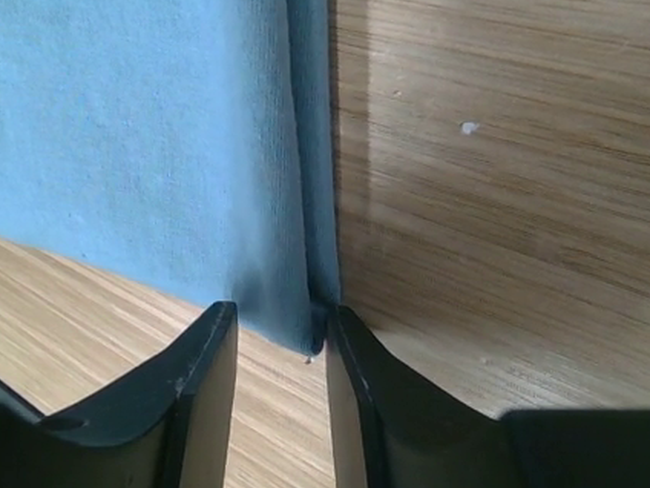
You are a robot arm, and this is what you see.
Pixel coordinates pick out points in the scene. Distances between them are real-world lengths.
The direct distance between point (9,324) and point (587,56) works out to 285mm.
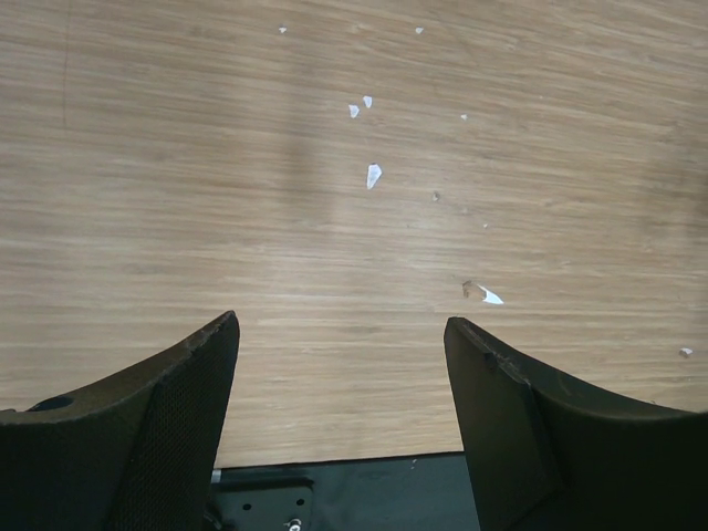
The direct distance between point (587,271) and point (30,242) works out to 384mm.
